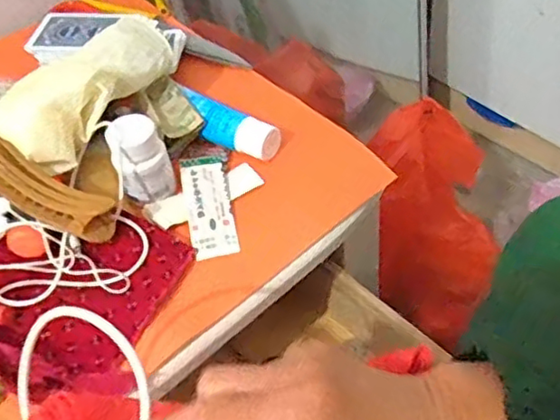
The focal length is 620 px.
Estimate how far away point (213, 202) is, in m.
0.440
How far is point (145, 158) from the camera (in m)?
0.413
